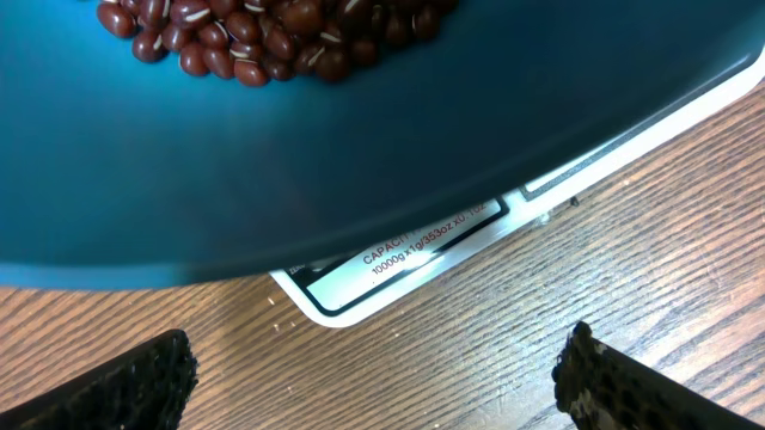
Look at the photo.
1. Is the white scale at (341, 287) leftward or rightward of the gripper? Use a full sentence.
To center on the white scale at (341, 287), the arm must translate left.
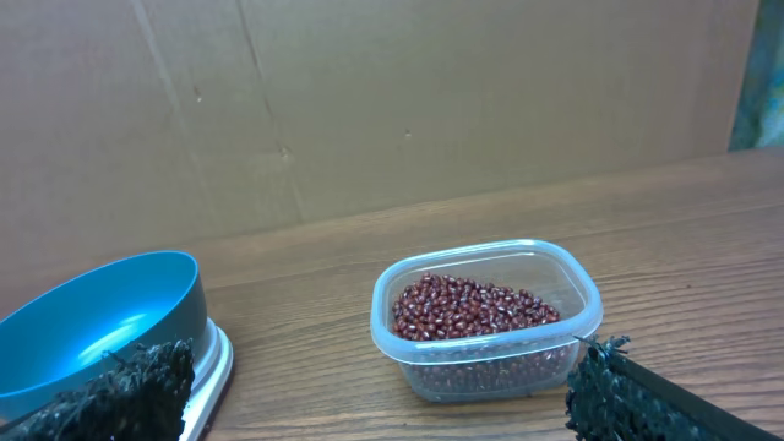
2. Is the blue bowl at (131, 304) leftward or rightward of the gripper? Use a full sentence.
To center on the blue bowl at (131, 304), the arm must translate left.
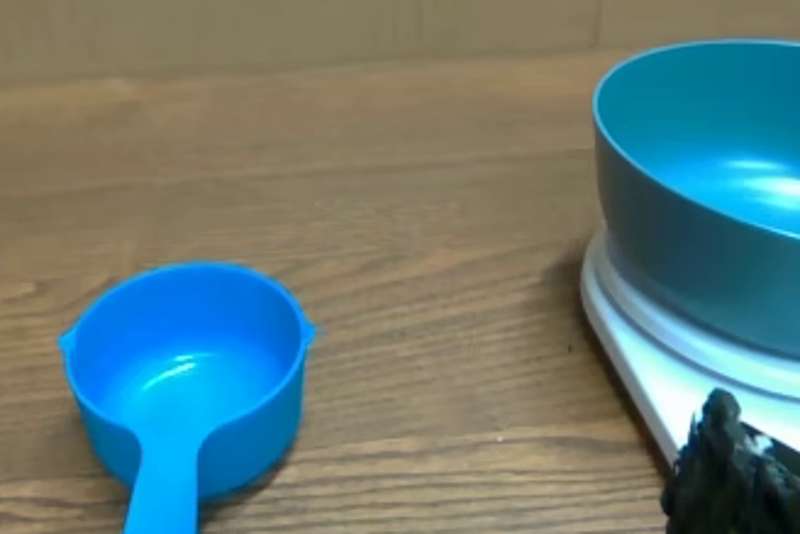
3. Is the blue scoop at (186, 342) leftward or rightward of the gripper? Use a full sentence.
To center on the blue scoop at (186, 342), the arm must translate left.
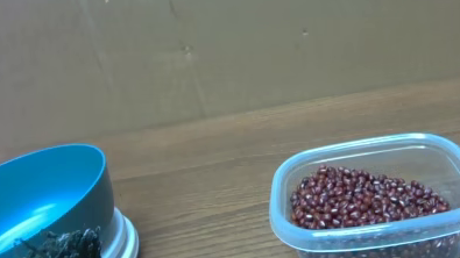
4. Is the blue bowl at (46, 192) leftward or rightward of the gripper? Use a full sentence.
To center on the blue bowl at (46, 192), the arm must translate left.
